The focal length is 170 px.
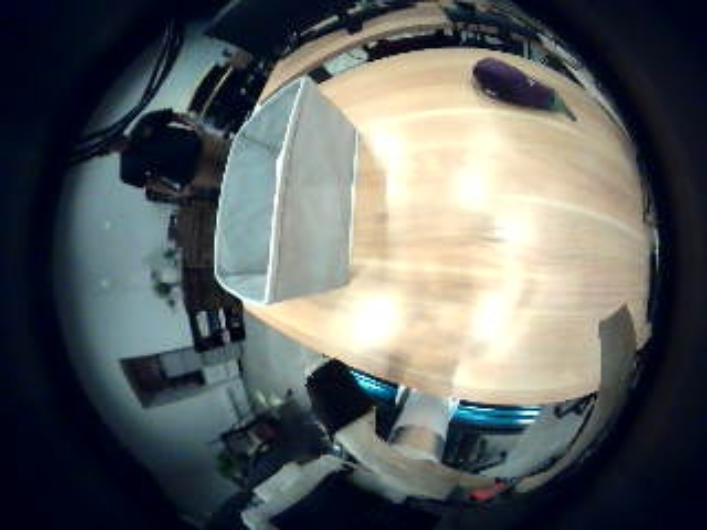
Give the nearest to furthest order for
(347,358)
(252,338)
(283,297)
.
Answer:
(283,297) < (347,358) < (252,338)

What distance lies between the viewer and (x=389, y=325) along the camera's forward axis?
0.264 meters

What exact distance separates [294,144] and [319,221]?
10.5 centimetres

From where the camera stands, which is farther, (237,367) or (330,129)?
(237,367)

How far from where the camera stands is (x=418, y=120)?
228 millimetres

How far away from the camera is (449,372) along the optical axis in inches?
8.17

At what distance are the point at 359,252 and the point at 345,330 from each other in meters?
0.152

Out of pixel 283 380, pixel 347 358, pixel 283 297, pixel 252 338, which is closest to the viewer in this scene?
pixel 283 297

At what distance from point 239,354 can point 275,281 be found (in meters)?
3.118

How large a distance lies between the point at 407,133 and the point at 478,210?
18.0 cm

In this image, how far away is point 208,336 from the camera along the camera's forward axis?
5.780ft

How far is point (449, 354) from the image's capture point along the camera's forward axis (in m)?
0.211

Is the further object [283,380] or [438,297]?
[283,380]

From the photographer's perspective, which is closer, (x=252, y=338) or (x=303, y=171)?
(x=303, y=171)

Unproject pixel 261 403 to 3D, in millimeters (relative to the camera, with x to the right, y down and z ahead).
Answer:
(-1612, 2553, 2150)

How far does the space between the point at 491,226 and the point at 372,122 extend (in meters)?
0.291

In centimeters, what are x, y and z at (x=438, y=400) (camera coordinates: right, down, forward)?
(16.1, 26.0, 22.7)

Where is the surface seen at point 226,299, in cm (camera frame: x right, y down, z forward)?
(-165.0, 50.7, 184.9)

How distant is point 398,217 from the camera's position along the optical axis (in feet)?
0.838

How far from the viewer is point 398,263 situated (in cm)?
25.6

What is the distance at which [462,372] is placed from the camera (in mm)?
196

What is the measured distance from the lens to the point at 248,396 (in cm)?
241.1

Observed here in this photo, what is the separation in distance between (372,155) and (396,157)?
0.049 metres
